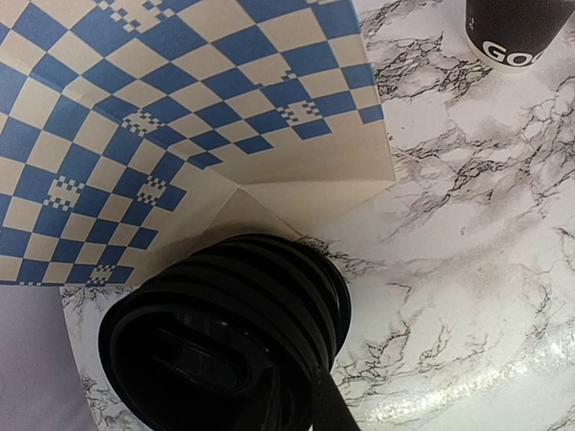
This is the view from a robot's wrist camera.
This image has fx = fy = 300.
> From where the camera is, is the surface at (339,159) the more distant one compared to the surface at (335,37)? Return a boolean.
True
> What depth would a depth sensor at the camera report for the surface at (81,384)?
Somewhere near 0.302 m.
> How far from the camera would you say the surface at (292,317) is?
Roughly 0.109 m from the viewpoint.
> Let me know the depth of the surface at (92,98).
0.067 m, roughly.
